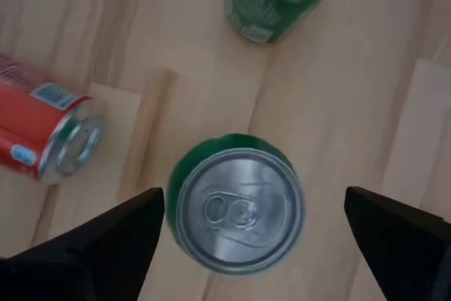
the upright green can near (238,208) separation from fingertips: 0.7 centimetres
